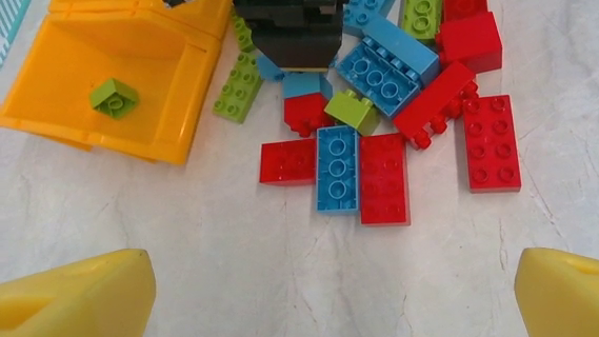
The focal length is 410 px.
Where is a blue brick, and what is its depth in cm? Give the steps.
Position in the image: (338, 179)
Opposite edges: (337, 126), (337, 213)
Span in the image = 213 - 126 = 87 px
Real span ~ 6.3 cm
Distance from the camera = focal length * real span / span in the image = 410 * 6.3 / 87 = 29.7 cm
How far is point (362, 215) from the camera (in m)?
0.287
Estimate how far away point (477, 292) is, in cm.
26.4
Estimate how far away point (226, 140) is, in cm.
37.4
